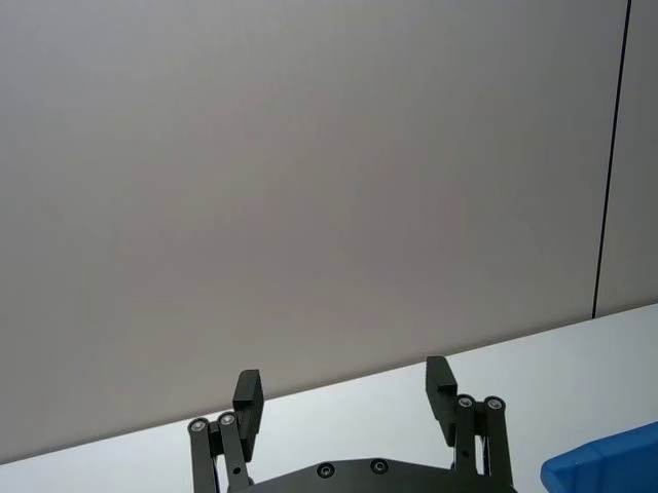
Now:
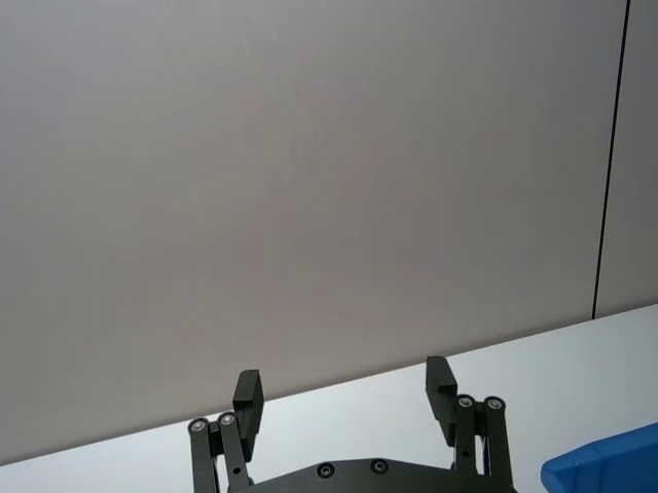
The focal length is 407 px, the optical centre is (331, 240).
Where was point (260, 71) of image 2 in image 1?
[261, 71]
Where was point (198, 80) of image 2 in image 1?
[200, 80]
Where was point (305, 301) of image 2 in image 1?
[306, 301]
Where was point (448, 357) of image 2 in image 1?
[448, 357]
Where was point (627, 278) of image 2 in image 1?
[627, 278]
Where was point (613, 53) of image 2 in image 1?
[613, 53]
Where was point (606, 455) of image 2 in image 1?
[606, 454]
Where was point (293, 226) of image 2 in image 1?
[294, 226]
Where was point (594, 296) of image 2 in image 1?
[595, 295]
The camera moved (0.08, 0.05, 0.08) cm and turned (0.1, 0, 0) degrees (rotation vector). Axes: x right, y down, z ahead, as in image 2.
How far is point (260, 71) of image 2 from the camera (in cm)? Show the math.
Same point in image 1: (261, 71)
Lens distortion: small
Corrected for the turn = (261, 71) rotated by (-0.1, 0, 0) degrees = (261, 72)
Shift in x = 261 - 260 = 1 px, too small to triangulate
Estimated depth: about 39.2 cm
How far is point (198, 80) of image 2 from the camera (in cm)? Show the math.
Same point in image 1: (200, 80)
Lens distortion: small
Corrected for the turn = (200, 80) rotated by (-0.1, 0, 0) degrees = (200, 81)
Shift in x = 200 - 198 = 2 px, too small to triangulate
Estimated depth: about 38.6 cm
